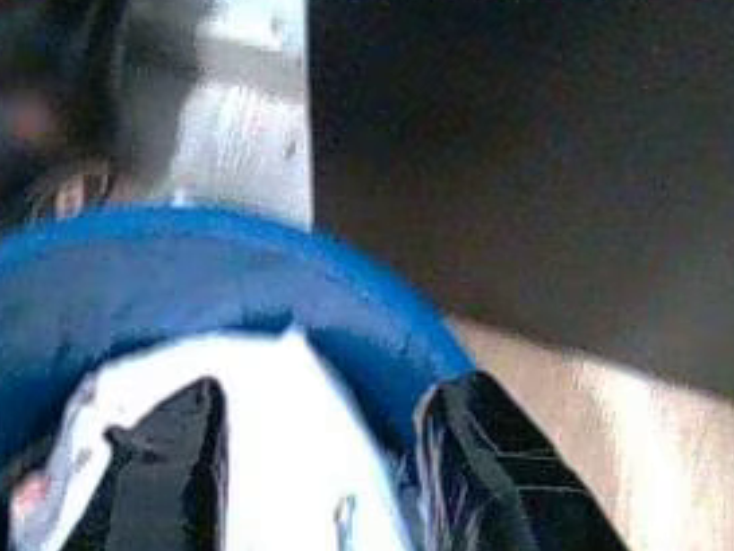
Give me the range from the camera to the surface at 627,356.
~28.2 in
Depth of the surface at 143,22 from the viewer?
~31.1 in
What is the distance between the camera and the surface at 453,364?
~18.6 in
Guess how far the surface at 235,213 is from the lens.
~19.5 in
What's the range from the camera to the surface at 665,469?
~28.3 in
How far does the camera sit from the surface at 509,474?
~3.5 in
